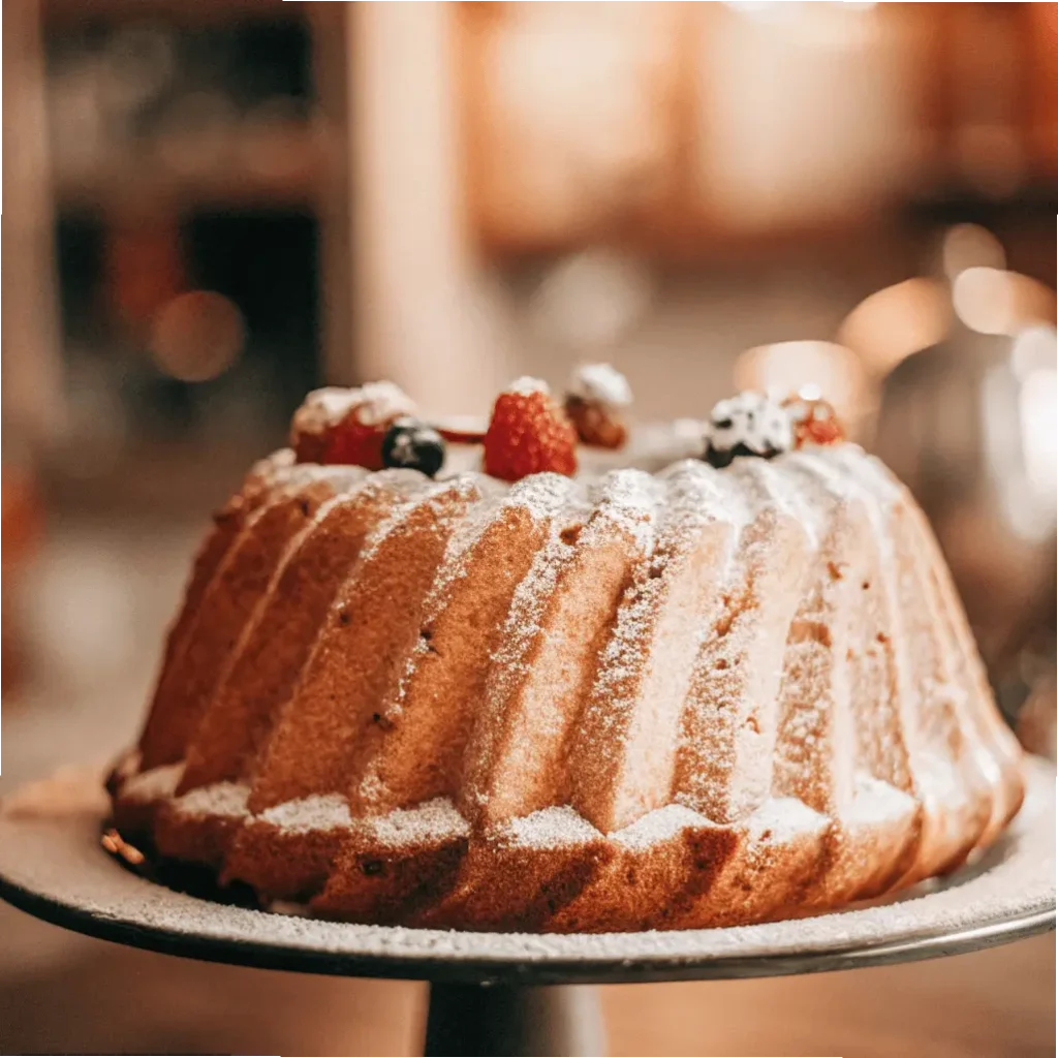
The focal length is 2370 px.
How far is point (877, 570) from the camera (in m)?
0.650
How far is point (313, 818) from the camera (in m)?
0.621
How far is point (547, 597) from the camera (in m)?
0.618
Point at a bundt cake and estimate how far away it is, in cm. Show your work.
Position in the image: (567, 690)
Edge pixels: (155, 696), (986, 690)
Span in pixels = sqrt((986 - 155)^2 + (696 - 690)^2) = 831 px
Real span: about 22.0 cm
Distance from the camera = focal length * real span / span in pixels = 2370 * 22.0 / 831 = 62.7 cm
